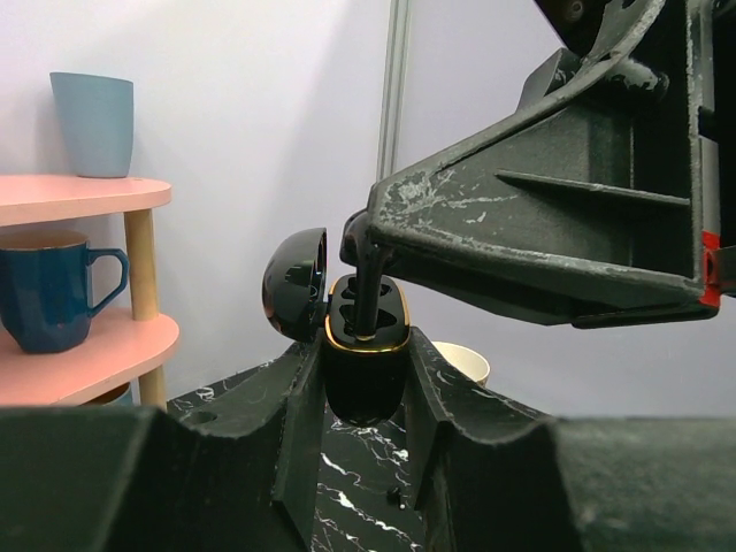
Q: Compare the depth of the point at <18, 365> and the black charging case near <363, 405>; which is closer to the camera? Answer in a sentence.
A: It's the black charging case near <363, 405>.
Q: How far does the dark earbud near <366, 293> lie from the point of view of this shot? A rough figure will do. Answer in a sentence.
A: I'd estimate 110 mm.
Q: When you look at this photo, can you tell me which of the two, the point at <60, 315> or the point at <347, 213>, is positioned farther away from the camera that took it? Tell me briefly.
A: The point at <347, 213>, I'd say.
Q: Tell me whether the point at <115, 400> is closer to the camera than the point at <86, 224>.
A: yes
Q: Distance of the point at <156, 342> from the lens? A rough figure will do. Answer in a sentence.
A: The camera is 488 mm from the point at <156, 342>.
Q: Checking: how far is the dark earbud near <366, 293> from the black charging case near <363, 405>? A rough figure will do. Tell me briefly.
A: Approximately 33 mm.
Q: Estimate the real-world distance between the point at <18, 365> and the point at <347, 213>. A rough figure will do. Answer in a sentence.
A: The distance is about 626 mm.
